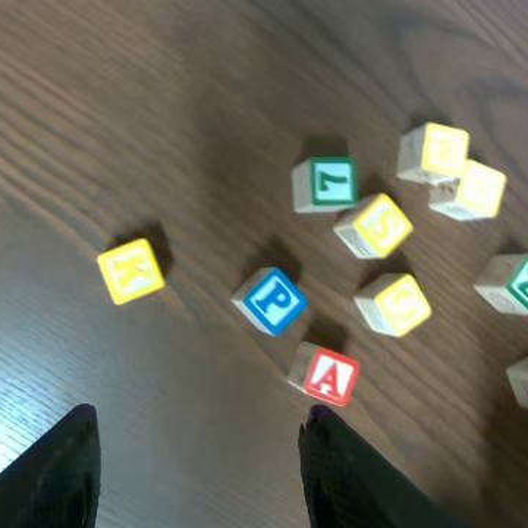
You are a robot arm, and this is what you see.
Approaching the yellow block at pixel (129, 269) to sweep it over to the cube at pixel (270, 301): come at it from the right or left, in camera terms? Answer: left
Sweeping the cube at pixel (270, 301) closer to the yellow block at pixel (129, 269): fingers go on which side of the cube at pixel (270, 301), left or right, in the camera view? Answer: right
